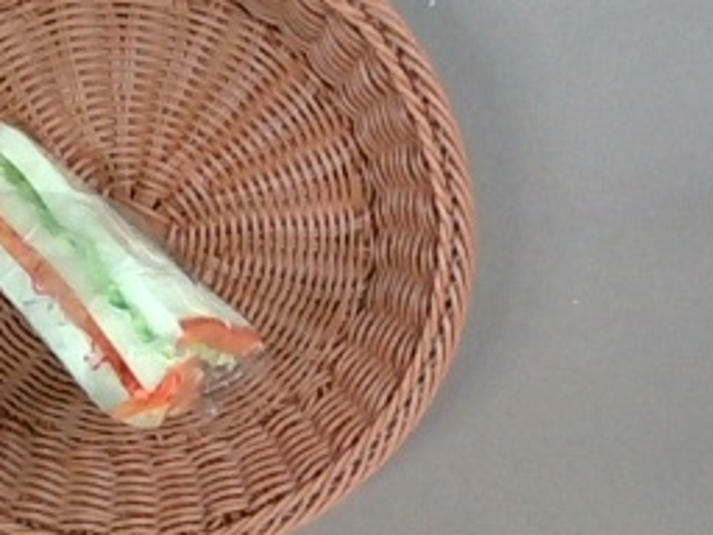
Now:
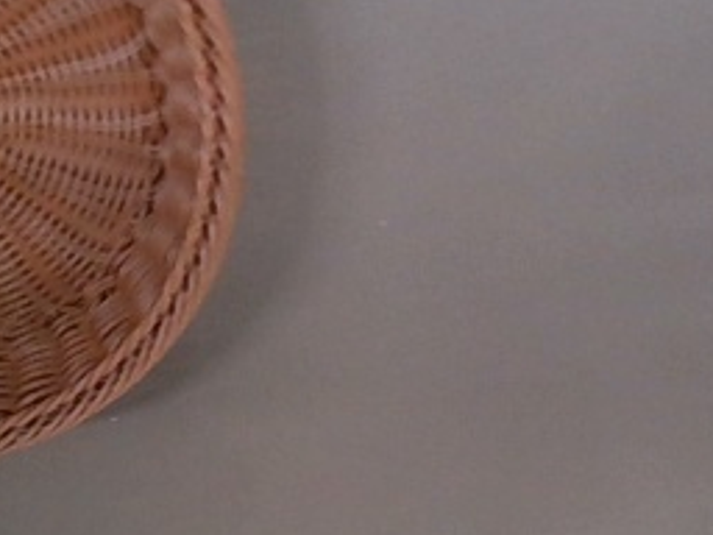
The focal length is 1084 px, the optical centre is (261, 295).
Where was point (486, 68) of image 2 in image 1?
[671, 152]
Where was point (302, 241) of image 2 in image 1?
[501, 324]
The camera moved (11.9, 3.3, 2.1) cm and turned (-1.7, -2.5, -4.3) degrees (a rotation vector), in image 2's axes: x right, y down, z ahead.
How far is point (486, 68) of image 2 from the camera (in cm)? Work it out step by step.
Match in image 1: (671, 152)
Lens distortion: small
Without the rotation = (671, 152) rotated by (1.7, 2.5, 4.3) degrees = (739, 150)
Parallax in x = 739 - 486 = 253 px
Pixels from centre = 739 - 261 = 478 px
Depth = (focal length × move right - pixels from centre × move ahead) / parallax = (1084 × 11.9 - 478 × 2.1) / 253 = (12899.6 - 1003.8) / 253 = 11895.8 / 253 = 47.0 cm
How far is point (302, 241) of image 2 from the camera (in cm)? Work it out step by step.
Match in image 1: (501, 324)
Lens distortion: small
Without the rotation = (501, 324) rotated by (1.7, 2.5, 4.3) degrees = (549, 312)
Parallax in x = 549 - 302 = 247 px
Pixels from centre = 549 - 261 = 288 px
Depth = (focal length × move right - pixels from centre × move ahead) / parallax = (1084 × 11.9 - 288 × 2.1) / 247 = (12899.6 - 604.8) / 247 = 12294.8 / 247 = 49.8 cm
